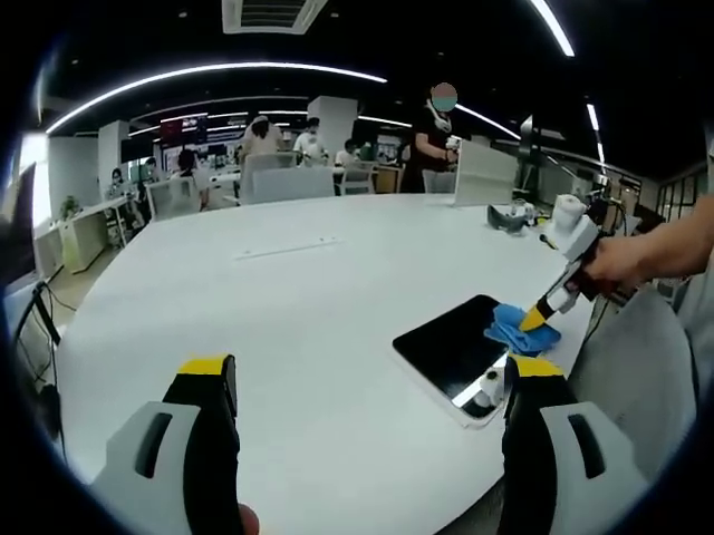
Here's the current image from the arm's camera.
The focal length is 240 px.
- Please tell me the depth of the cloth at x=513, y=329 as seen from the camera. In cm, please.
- Approx. 29.8 cm.
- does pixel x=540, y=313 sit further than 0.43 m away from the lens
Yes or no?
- No.
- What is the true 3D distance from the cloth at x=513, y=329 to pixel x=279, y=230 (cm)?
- Approx. 71.5 cm.
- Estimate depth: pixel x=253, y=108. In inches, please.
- Approx. 152.5 in.
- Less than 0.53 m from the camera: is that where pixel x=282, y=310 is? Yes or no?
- Yes.
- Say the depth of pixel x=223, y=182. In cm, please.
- Approx. 197.4 cm.
